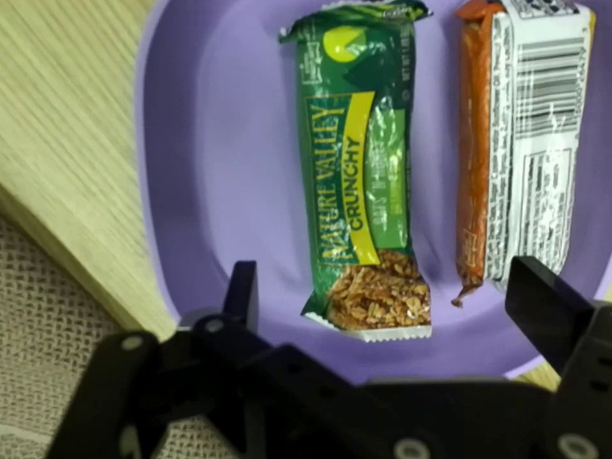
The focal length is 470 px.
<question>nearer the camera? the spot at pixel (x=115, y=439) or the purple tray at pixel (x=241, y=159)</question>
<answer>The spot at pixel (x=115, y=439)</answer>
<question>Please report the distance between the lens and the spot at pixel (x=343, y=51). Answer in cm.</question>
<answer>16.0 cm</answer>
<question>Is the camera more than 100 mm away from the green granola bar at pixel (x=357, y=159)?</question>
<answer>Yes</answer>
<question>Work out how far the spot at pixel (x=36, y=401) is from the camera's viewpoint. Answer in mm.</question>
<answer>231 mm</answer>
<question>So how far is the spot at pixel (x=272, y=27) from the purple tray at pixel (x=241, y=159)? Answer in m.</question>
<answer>0.054 m</answer>
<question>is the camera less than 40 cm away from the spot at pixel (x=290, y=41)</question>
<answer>Yes</answer>
